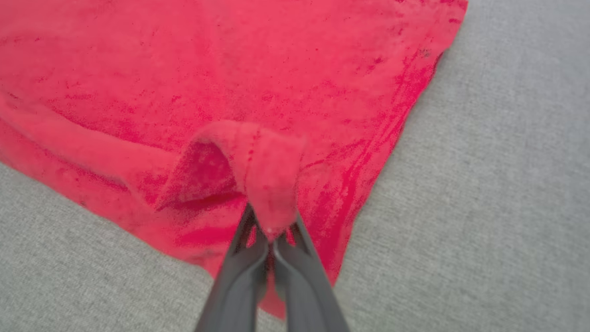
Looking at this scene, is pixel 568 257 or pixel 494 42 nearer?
pixel 568 257

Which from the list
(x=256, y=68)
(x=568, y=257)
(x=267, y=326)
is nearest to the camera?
(x=267, y=326)

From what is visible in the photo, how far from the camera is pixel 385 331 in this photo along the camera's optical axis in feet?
0.478

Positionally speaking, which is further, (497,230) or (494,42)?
(494,42)

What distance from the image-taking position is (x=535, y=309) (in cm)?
15.5

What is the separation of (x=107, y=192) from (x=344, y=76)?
0.157m

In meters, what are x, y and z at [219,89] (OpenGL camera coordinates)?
(-0.047, 0.047, -0.201)

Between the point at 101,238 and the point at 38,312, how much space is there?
0.046 m

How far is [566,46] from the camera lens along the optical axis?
10.19 inches

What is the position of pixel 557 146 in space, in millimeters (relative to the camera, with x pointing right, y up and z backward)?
(155, 11, -203)

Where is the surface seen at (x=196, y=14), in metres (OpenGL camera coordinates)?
(-0.073, 0.111, -0.240)

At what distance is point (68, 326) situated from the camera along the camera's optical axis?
14.0 cm

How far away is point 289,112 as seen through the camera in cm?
19.6

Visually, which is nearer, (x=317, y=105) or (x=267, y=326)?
(x=267, y=326)

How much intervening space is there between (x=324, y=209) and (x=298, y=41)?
0.412 feet

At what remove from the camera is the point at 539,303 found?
0.156m

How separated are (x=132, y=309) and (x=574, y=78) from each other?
1.029 feet

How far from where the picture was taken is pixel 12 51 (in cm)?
21.1

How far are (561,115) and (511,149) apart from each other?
51 millimetres

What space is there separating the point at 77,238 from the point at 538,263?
9.17 inches

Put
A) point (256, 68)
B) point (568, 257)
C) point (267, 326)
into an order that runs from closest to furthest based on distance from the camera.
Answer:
point (267, 326) → point (568, 257) → point (256, 68)

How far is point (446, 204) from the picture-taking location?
0.579 ft

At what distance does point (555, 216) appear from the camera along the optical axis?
0.179 metres
